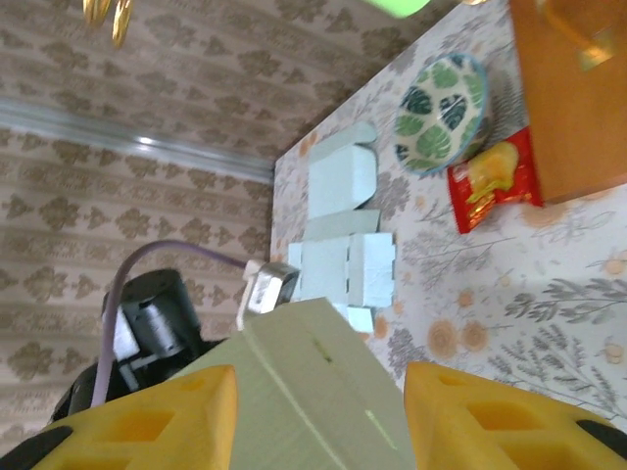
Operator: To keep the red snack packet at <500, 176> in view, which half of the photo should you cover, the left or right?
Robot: Left
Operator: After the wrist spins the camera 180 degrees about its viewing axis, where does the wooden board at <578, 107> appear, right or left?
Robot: Left
